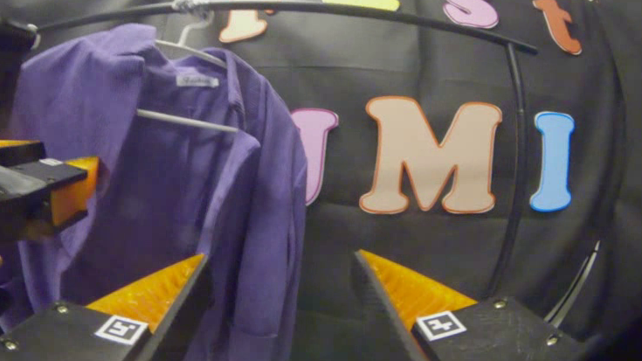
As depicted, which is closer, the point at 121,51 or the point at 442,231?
the point at 121,51

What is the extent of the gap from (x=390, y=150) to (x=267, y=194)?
37.1cm

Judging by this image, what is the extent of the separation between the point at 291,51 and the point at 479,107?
0.53 metres

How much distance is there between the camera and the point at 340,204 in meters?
0.66

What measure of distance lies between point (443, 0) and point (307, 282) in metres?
1.00

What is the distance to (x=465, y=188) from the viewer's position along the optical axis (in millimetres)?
609

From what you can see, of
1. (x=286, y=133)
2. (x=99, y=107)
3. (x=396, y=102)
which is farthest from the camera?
(x=396, y=102)

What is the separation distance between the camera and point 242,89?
0.990ft

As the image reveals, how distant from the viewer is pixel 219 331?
349 millimetres

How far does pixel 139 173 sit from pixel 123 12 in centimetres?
26.1

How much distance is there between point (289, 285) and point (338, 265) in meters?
0.28

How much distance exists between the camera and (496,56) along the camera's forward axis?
23.41 inches

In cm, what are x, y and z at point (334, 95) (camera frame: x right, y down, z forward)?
(3.8, -23.2, 65.0)

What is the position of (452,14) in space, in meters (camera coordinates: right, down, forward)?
(0.424, -0.536, 0.633)

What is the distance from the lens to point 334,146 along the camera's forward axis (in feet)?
2.15

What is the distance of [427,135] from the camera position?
1.994 feet

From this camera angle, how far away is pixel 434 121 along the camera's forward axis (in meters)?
0.61

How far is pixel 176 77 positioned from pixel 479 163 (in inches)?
25.73

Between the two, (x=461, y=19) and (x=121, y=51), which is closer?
(x=121, y=51)

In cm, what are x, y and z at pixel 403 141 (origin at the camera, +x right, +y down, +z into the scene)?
(19.0, -9.7, 61.6)

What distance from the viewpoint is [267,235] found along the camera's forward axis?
0.35 metres

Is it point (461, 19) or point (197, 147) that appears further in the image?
point (461, 19)

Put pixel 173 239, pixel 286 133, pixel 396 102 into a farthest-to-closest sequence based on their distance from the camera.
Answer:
pixel 396 102 > pixel 286 133 > pixel 173 239
